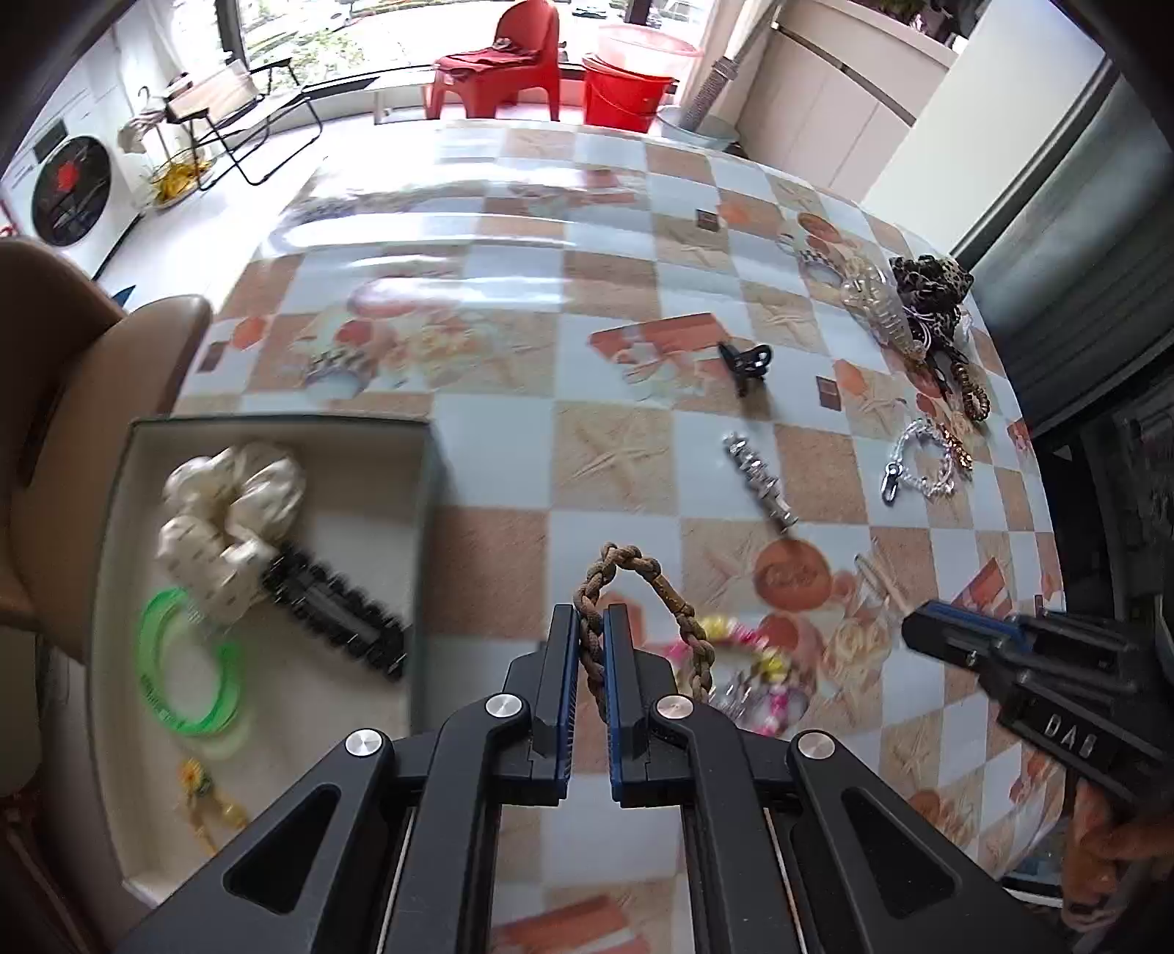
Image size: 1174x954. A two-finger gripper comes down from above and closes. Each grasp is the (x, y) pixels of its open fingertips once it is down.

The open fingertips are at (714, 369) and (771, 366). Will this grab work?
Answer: Yes

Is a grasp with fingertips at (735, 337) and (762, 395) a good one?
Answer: Yes

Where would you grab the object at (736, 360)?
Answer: [[699, 369], [783, 365]]

